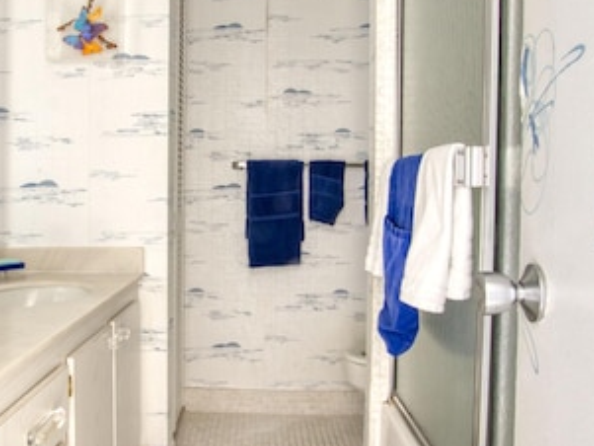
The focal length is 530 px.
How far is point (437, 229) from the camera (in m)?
1.07
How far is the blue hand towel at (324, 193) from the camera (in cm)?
267.6
